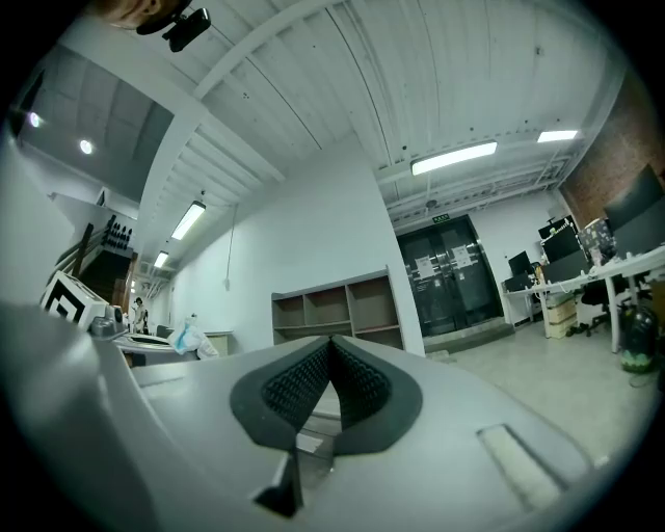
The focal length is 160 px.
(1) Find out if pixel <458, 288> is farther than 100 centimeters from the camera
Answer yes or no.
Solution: Yes
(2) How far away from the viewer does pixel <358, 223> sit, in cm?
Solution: 112.4 centimeters
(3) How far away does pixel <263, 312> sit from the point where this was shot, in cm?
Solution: 133.8 centimeters
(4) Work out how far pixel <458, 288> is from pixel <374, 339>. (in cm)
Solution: 297.6 centimeters
